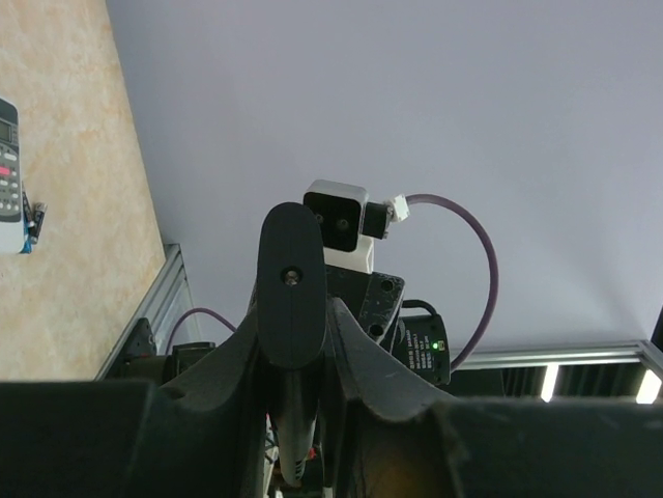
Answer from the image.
### quick check: point (568, 307) or point (140, 250) closer to cam? Tell me briefly.
Measured from the camera, the closer of point (568, 307) and point (140, 250) is point (140, 250).

### Which of the two, point (81, 24) or point (280, 58), is further from the camera? Tell me briefly.
When point (81, 24) and point (280, 58) are compared by camera distance, the farther is point (280, 58).

### Work out how far point (468, 181) is from the camera's viewpoint. Tell me briefly.
The distance between the lens and point (468, 181) is 78.6 centimeters.

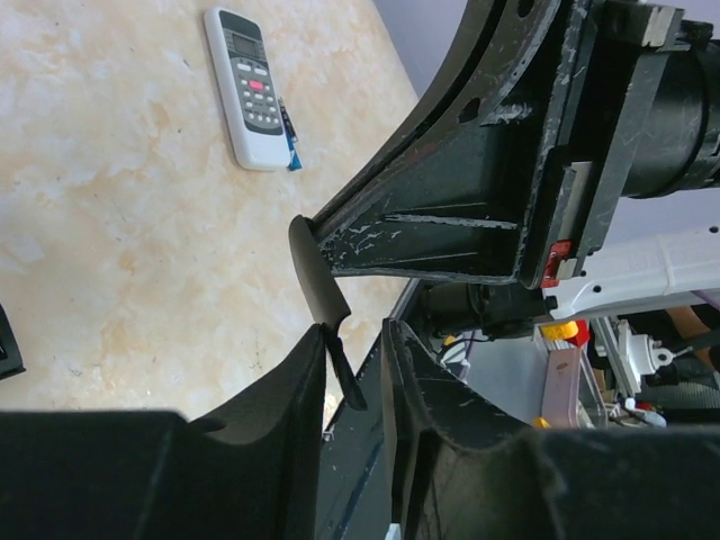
### quick check: point (230, 172) or point (689, 137) closer to cam? Tell me briefly.
Measured from the camera, the closer of point (230, 172) and point (689, 137) is point (689, 137).

### Which of the two, point (647, 294) or point (505, 250), is further from the camera? Tell me briefly.
When point (647, 294) and point (505, 250) are compared by camera distance, the farther is point (647, 294).

### Work out how far point (369, 429) is from the camera's viewpoint. Tell me briefly.
The distance between the lens and point (369, 429) is 45.5 centimeters.

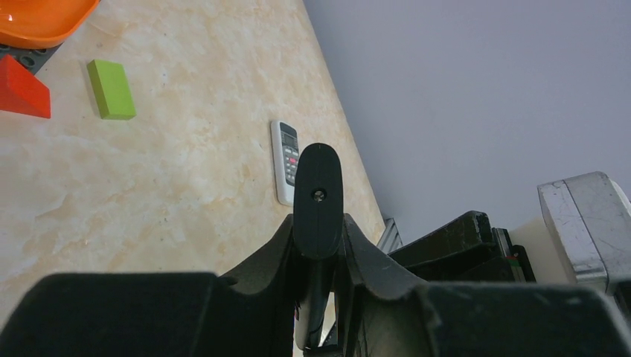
### quick check: point (274, 242) or point (271, 136) closer to cam? Tell me briefly.
Measured from the camera, the closer of point (274, 242) and point (271, 136) is point (274, 242).

### Which of the two, point (210, 341) or point (161, 138), is further from the camera? Tell me briefly.
When point (210, 341) and point (161, 138) are compared by camera distance, the farther is point (161, 138).

### Work out how far point (97, 128) is from the camera's viewpoint. Tell me briefly.
The distance between the lens and point (97, 128) is 27.4 centimeters.

